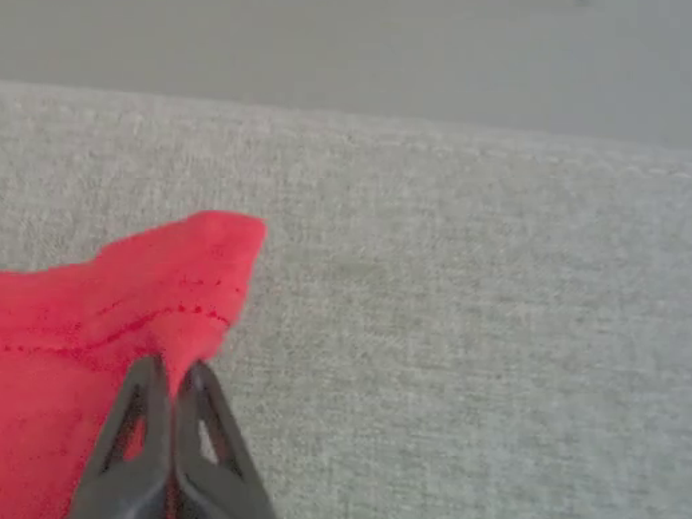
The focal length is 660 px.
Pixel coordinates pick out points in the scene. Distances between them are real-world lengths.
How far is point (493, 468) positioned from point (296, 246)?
6.3cm

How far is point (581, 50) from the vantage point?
2.238 ft

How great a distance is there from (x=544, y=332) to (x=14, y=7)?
586 millimetres

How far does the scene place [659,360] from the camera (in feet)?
0.56

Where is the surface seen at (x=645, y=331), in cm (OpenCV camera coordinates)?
(6.5, 1.7, 17.2)

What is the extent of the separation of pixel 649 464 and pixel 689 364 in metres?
0.03

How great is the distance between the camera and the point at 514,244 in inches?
6.44

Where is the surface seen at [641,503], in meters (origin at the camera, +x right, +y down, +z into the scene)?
(0.059, 0.050, 0.153)

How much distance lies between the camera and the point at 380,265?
0.16 metres

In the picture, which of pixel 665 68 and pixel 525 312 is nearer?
pixel 525 312

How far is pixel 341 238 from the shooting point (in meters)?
0.16

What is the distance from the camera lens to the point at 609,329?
0.558 feet

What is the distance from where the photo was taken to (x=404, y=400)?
15.0 centimetres

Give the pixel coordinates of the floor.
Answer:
(225, 10)

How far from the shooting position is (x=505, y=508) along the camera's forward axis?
145 millimetres
